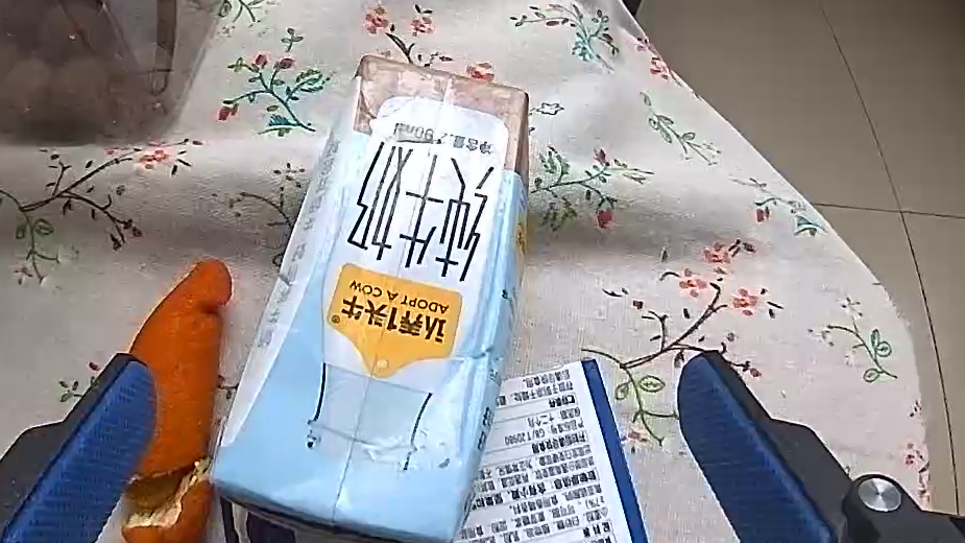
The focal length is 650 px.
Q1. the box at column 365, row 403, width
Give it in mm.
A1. 53 millimeters

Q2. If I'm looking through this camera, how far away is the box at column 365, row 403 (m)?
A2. 0.124 meters

